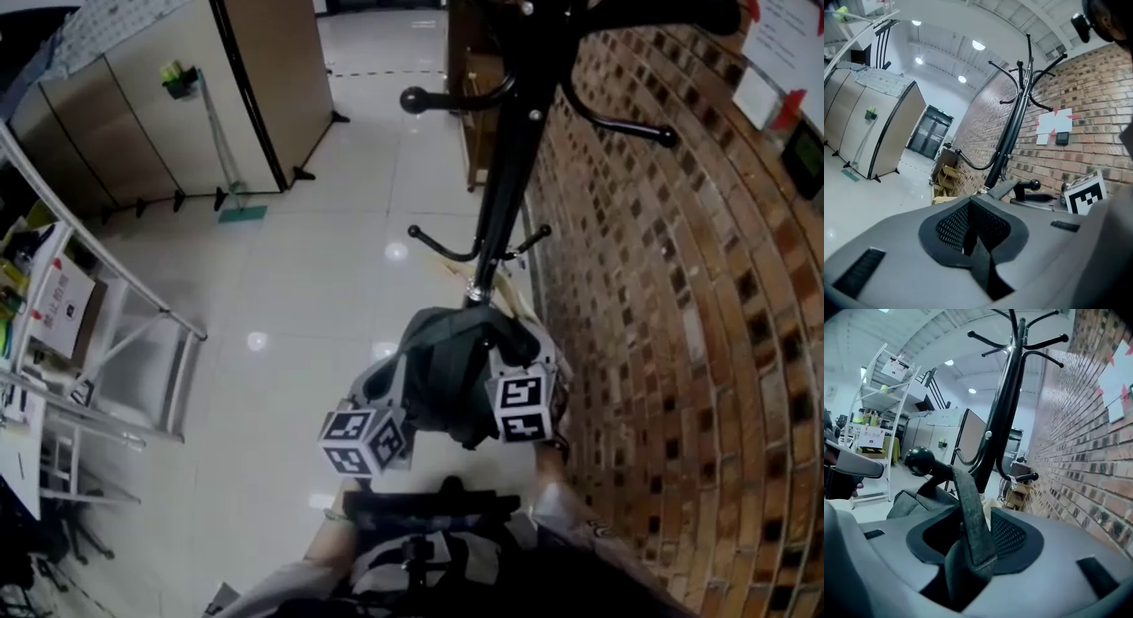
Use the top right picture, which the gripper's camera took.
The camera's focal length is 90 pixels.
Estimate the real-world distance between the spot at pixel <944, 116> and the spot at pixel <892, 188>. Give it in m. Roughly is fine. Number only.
4.6
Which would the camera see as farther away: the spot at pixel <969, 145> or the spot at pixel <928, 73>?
spot at pixel <928, 73>
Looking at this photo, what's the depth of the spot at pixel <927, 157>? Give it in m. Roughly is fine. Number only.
4.5
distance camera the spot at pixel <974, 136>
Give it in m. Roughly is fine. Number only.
2.0
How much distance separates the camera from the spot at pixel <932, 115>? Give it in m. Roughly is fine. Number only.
4.4
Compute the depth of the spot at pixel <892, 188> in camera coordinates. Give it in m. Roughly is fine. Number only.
1.1
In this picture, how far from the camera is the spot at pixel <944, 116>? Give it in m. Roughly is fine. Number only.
4.7
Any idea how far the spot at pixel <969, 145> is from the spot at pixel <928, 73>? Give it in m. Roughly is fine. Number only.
5.6
